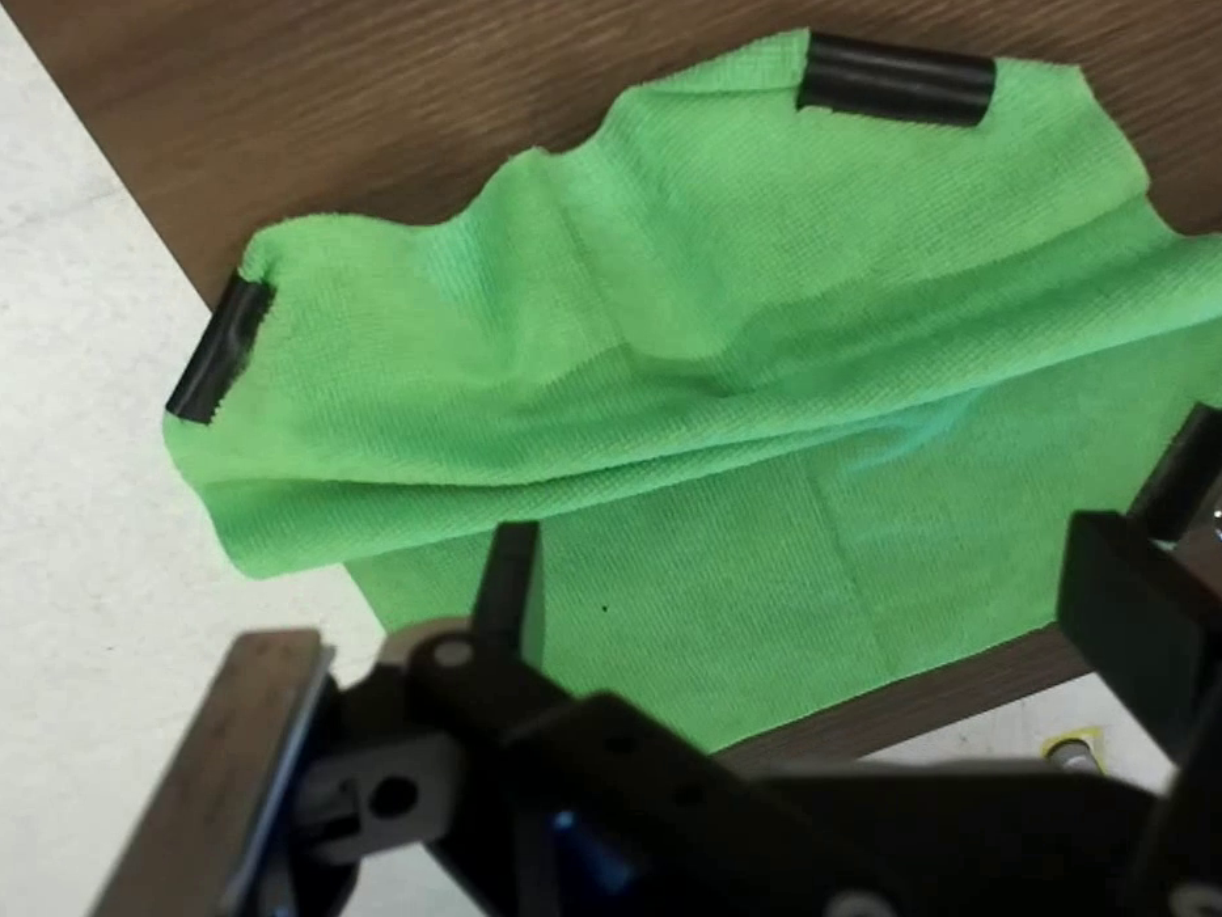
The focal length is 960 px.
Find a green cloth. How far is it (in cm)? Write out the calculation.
Position in the image: (786, 342)
Edge pixels: (265, 576), (1170, 230)
Size in pixels = sqrt((1170 - 265)^2 + (576 - 230)^2) = 969 px
Real size ≈ 28.1 cm
Distance from the camera = focal length * real size / size in pixels = 960 * 28.1 / 969 = 27.8 cm
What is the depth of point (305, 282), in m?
0.267
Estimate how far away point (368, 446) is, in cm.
28.0
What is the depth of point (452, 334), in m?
0.277
